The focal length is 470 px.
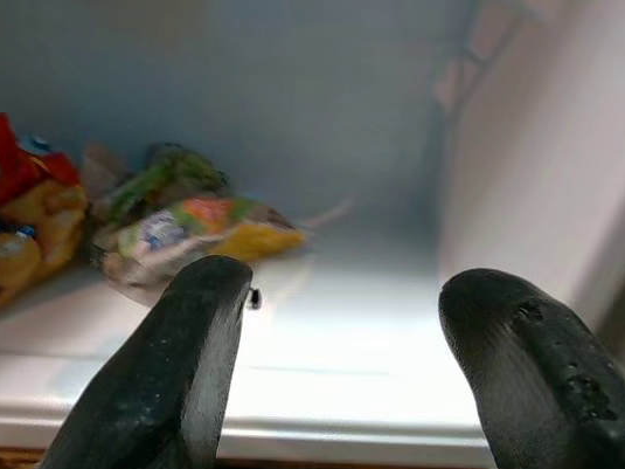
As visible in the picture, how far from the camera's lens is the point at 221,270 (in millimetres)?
92

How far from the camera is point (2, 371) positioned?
236mm

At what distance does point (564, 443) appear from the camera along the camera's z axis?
62 mm

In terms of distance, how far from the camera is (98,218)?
0.290m

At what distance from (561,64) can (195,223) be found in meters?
0.194

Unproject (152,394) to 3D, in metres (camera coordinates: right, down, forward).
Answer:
(-0.020, 0.020, 0.060)

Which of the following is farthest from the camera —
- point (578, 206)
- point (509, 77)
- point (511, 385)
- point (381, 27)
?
point (381, 27)

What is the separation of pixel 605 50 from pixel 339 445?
0.200 m

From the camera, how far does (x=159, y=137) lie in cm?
36.0

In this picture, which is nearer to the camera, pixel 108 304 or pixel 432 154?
pixel 108 304

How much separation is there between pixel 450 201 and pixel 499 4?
0.395ft

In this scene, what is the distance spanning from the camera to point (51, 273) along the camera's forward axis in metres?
0.282

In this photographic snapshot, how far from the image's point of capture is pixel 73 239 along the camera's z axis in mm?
282

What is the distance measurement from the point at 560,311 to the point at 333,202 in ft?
1.002

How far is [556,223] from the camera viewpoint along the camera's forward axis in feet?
0.642

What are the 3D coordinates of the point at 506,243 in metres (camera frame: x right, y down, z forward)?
(0.097, 0.005, 0.238)

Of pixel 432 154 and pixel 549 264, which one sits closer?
pixel 549 264

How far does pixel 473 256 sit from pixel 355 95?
0.489 ft

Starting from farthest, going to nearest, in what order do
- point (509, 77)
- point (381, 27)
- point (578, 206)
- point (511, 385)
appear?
point (381, 27)
point (509, 77)
point (578, 206)
point (511, 385)

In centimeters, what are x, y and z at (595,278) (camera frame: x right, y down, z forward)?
(10.6, 1.7, 17.7)

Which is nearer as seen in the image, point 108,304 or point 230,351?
point 230,351

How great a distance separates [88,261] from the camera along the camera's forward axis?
29.6 centimetres

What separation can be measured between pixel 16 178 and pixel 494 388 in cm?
29.0
